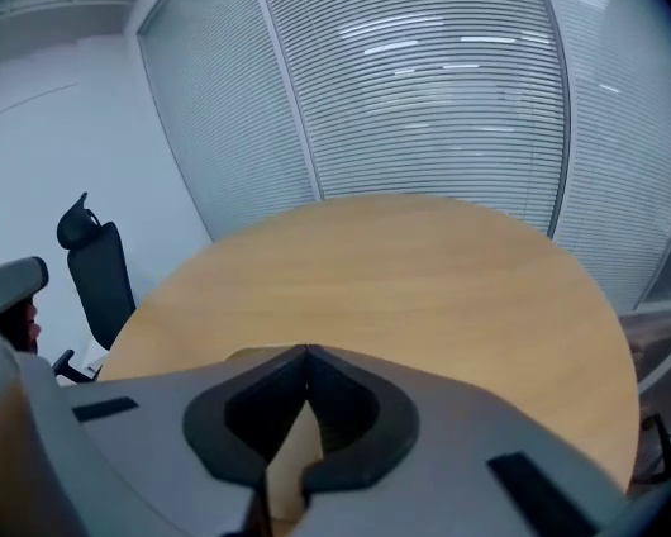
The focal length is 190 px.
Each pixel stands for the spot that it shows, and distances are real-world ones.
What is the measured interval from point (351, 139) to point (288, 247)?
53.7 centimetres

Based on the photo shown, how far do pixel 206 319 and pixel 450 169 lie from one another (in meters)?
0.894

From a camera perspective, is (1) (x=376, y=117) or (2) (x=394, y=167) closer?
(1) (x=376, y=117)

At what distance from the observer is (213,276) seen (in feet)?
1.447

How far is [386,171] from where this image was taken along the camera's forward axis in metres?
0.720

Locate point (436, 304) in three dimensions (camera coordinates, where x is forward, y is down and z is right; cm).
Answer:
(26.0, 5.2, 14.4)

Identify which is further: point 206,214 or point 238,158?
point 206,214

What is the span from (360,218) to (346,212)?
8.6 cm

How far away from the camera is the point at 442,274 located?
30.4 cm

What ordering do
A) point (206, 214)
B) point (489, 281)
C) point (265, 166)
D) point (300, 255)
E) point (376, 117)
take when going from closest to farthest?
point (489, 281) → point (300, 255) → point (376, 117) → point (265, 166) → point (206, 214)

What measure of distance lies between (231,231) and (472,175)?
4.849ft

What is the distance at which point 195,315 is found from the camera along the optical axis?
330 millimetres

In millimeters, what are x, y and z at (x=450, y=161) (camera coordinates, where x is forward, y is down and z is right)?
(611, -392, 441)

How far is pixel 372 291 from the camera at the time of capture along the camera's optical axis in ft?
1.010

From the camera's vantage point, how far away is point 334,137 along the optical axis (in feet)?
2.266

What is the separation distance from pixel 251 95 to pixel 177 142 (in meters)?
0.759

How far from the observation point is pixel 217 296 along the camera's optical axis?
0.370 meters

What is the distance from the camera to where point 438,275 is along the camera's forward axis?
30.5cm

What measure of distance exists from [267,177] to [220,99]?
51.3cm

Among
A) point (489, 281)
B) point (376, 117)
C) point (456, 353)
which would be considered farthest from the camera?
point (376, 117)

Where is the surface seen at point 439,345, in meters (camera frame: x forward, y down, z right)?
(0.212, 0.092, 0.126)

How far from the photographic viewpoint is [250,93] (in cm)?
63.2

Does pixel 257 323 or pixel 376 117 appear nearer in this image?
pixel 257 323
